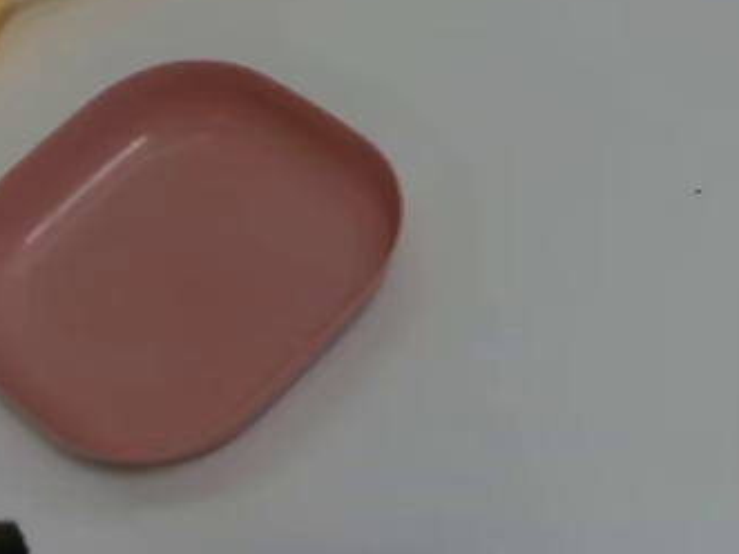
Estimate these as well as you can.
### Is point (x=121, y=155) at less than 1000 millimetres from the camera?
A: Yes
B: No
A

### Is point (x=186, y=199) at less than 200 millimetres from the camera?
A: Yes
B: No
B

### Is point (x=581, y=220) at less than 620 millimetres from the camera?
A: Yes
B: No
A

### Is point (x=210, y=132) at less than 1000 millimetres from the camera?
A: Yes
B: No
A

